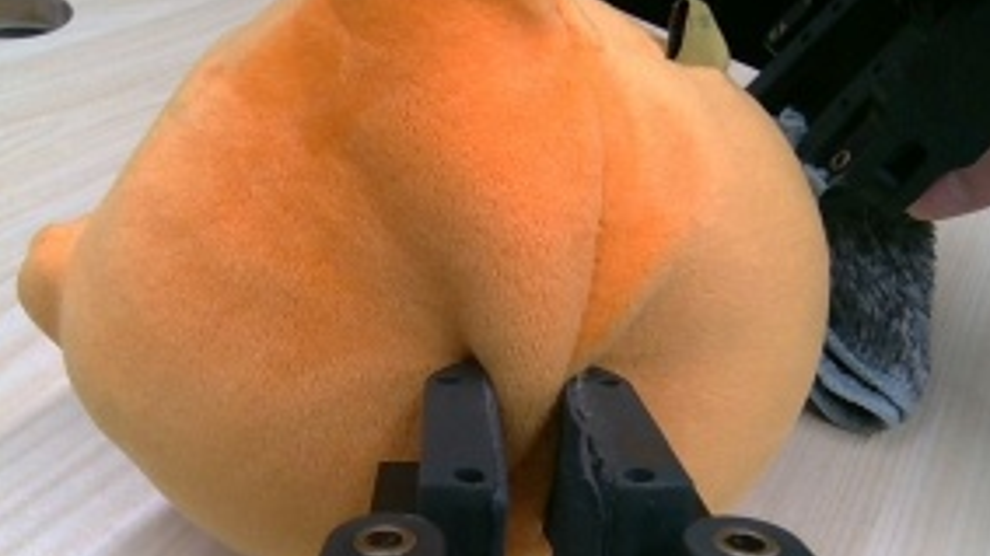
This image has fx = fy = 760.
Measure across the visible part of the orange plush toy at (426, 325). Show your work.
Real size ≈ 10.1 cm
Edge pixels: (224, 541), (672, 64)
Size in pixels = √((672 − 224)² + (541 − 64)²) = 654 px
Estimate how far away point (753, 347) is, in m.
0.122
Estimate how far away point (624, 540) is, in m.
0.079
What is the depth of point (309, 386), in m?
0.099
